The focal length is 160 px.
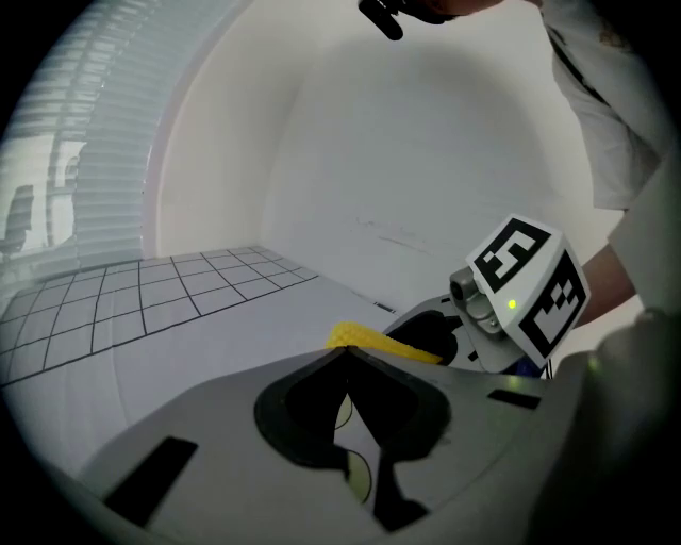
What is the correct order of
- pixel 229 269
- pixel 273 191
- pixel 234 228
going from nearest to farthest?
pixel 229 269
pixel 234 228
pixel 273 191

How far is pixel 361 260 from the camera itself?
32.5 centimetres

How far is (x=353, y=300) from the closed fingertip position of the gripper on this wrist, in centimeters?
19.2

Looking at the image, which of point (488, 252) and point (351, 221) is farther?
point (351, 221)

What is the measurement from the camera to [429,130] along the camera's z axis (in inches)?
8.91

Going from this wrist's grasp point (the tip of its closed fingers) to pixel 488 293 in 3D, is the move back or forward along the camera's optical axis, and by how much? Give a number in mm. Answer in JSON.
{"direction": "back", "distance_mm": 23}

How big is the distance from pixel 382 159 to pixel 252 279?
0.337 metres

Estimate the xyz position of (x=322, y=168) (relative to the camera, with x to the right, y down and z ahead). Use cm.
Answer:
(-4.4, -23.1, 33.0)

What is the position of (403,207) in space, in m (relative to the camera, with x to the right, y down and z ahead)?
(0.114, -0.116, 0.275)

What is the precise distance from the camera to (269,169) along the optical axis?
1.246ft

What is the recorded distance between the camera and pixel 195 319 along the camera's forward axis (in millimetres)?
143

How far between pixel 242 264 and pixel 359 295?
0.255 meters

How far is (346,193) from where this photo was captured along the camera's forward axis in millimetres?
317

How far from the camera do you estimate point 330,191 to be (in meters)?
0.332

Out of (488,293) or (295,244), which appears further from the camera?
(295,244)

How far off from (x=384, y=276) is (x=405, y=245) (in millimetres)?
72

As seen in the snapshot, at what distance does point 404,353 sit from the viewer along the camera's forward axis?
13.2 centimetres

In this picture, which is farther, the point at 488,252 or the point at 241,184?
the point at 241,184

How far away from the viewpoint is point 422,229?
0.267 metres

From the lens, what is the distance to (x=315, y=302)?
0.260m

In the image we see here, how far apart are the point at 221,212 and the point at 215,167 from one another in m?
0.103

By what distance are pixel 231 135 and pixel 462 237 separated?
1.690 ft

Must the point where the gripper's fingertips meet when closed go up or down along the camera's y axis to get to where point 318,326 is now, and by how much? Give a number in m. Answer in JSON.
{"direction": "down", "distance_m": 0.023}

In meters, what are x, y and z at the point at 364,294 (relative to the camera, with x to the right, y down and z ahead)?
(0.047, 0.052, 0.333)

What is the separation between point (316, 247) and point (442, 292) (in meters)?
0.279

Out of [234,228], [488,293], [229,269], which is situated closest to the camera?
[488,293]

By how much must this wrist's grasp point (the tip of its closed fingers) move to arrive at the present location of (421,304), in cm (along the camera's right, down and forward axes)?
(8.3, -1.3, 6.1)
